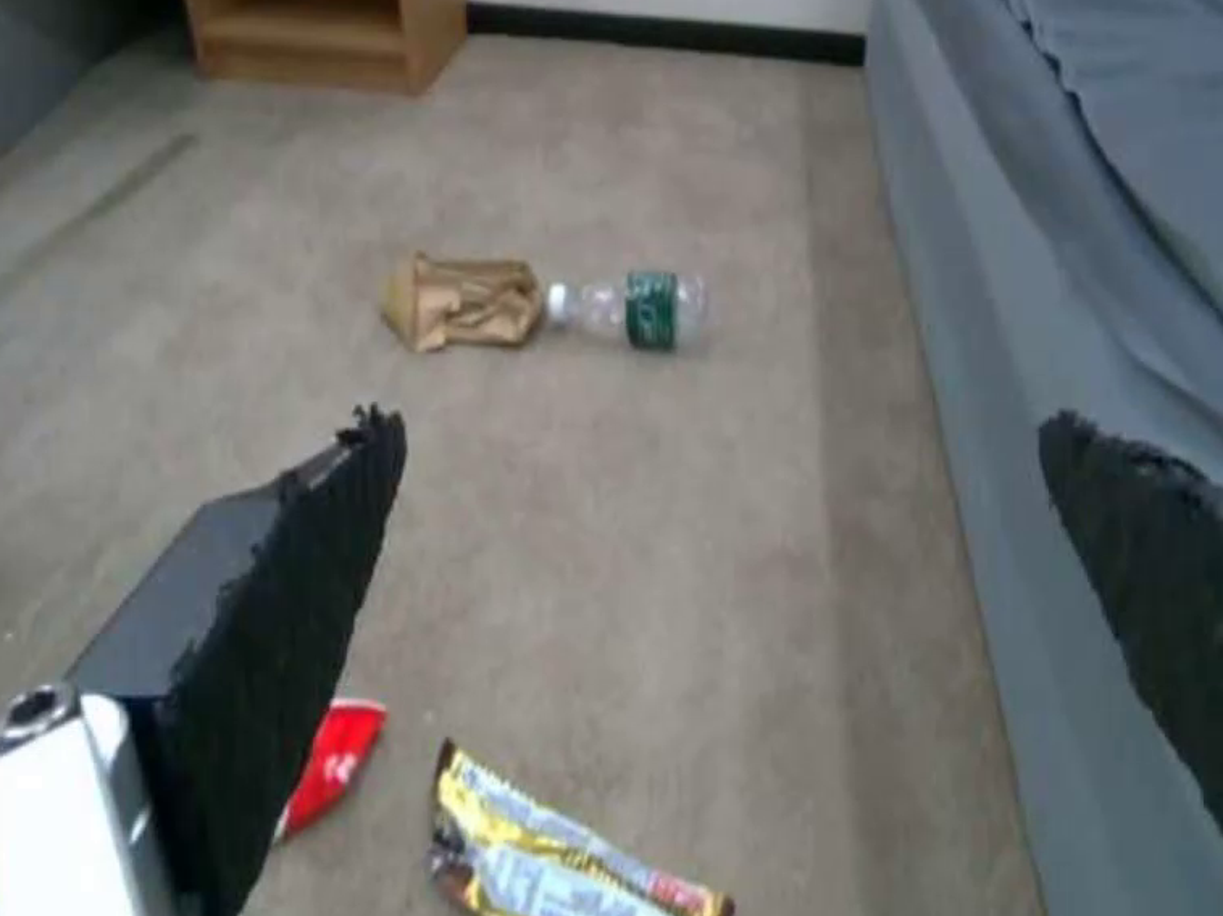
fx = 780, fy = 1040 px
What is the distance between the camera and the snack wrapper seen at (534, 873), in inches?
approx. 19.0 inches
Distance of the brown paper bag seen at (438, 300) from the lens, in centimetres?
approx. 87.6 centimetres
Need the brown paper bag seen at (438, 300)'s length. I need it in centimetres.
approx. 18.4 centimetres
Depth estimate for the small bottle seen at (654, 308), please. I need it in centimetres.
approx. 86.7 centimetres
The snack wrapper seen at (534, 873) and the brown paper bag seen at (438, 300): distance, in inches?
approx. 21.1 inches
